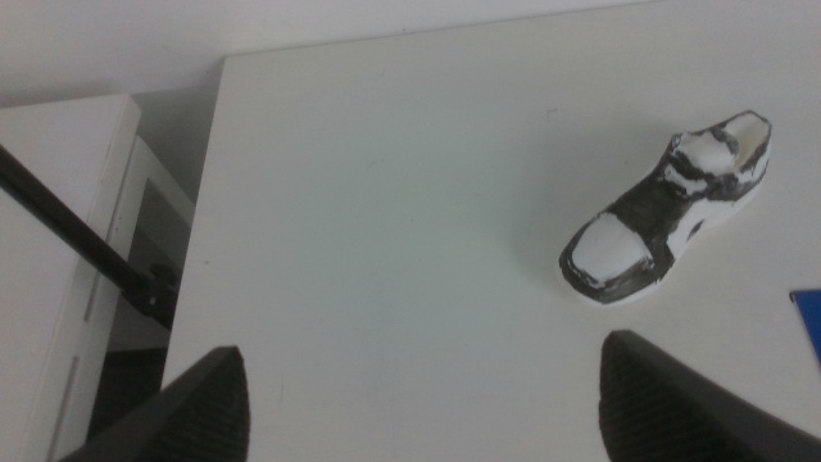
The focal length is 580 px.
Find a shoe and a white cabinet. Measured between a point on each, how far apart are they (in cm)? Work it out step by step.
Shoe: pixel (667, 204), depth ≈ 34.8 cm
White cabinet: pixel (36, 282), depth ≈ 44.0 cm
Offset in the image plane ≈ 43.8 cm
Depth offset = 44.0 - 34.8 = 9.2 cm
Distance = √(offset in the image plane² + depth offset²) = √(43.8² + 9.2²) = 44.8 cm
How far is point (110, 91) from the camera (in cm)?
60.0
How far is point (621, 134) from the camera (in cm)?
45.3
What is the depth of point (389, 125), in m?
0.495
